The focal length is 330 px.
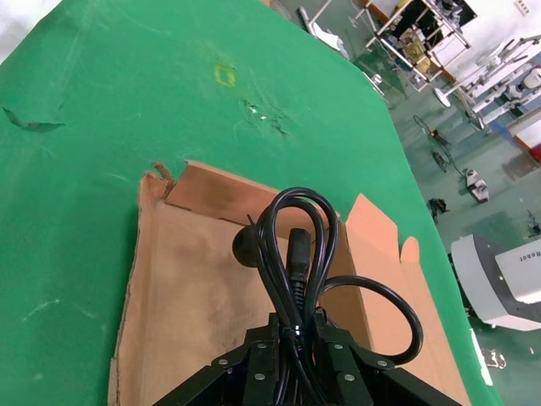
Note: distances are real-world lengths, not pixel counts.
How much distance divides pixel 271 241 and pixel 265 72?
0.430 metres

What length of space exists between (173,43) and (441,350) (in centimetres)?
52.3

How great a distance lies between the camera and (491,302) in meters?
1.848

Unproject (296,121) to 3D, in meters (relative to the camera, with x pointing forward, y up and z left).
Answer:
(0.509, 0.125, -0.040)

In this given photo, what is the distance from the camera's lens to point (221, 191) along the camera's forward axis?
294 mm

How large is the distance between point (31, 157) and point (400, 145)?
0.660 metres

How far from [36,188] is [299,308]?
211mm

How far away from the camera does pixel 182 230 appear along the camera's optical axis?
0.293 meters

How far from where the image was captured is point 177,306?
0.843 ft

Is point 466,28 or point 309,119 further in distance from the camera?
point 466,28

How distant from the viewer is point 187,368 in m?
0.239

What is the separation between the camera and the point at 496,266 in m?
2.028

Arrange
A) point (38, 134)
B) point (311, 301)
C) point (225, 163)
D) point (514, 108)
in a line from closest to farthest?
point (311, 301)
point (38, 134)
point (225, 163)
point (514, 108)

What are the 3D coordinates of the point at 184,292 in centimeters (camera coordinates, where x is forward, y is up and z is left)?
(26.6, -7.1, 6.9)

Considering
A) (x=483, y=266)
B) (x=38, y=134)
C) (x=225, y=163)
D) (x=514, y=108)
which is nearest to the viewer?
(x=38, y=134)

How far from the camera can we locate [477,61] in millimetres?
4840

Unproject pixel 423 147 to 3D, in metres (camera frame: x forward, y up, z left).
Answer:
(3.317, 0.555, -1.530)

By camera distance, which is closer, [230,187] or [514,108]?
[230,187]

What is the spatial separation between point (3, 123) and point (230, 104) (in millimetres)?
249

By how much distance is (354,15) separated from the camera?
4378 millimetres

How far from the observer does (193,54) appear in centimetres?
43.9

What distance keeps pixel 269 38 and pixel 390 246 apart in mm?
417

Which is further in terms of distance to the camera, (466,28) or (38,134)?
(466,28)
